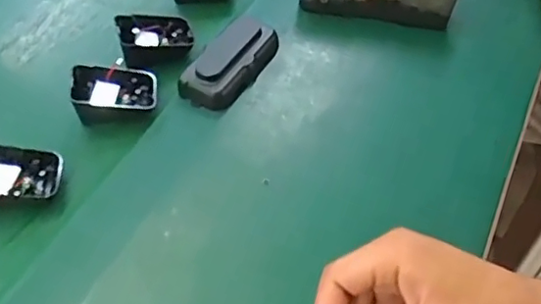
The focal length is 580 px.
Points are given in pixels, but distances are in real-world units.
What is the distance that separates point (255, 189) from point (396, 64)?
195mm

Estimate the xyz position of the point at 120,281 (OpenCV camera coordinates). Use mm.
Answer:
(-106, 92, 432)

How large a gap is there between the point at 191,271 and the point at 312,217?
0.11 meters

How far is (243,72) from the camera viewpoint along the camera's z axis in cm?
53.0

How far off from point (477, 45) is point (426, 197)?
184 mm

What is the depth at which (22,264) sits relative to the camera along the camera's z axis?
17.96 inches

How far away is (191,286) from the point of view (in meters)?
0.44

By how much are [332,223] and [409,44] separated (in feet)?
0.69

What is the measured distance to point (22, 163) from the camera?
47.6 centimetres

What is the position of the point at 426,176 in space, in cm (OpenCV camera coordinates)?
(13.9, 2.1, 50.4)

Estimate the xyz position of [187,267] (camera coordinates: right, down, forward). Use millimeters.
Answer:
(-61, 86, 449)

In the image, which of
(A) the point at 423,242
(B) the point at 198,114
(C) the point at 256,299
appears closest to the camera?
(A) the point at 423,242

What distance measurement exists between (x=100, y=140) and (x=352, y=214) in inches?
9.02

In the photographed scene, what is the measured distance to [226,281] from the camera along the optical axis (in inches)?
17.68

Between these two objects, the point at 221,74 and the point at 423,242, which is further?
the point at 221,74

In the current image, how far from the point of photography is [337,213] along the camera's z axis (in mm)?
492

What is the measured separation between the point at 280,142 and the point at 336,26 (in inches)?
6.27

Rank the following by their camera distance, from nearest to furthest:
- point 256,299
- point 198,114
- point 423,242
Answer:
point 423,242
point 256,299
point 198,114

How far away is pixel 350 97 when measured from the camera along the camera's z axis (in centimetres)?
54.1

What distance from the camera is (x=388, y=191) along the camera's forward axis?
1.647ft

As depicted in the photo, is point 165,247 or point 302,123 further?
point 302,123

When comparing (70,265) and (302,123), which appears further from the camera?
(302,123)

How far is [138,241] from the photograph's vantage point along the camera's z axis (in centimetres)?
45.4
